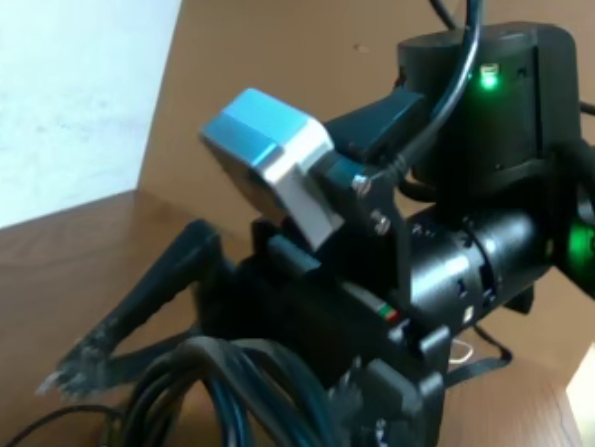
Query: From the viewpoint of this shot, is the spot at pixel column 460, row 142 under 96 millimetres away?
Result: No
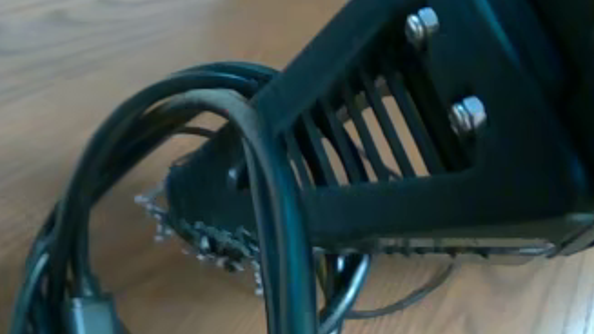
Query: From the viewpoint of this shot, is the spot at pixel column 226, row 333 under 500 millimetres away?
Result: Yes
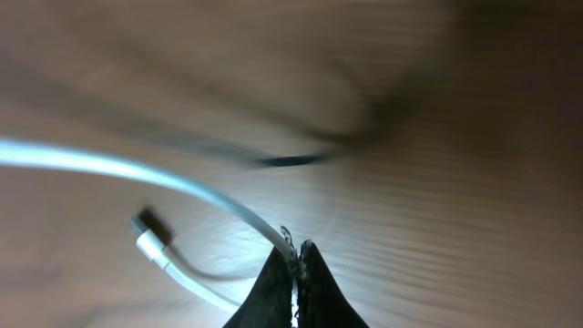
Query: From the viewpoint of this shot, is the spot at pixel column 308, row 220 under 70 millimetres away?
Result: No
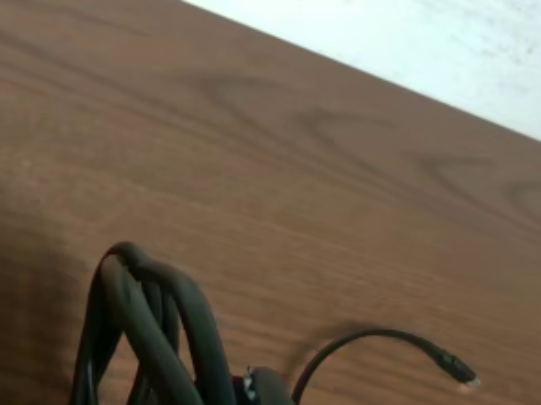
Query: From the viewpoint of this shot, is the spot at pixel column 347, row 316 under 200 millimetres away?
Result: No
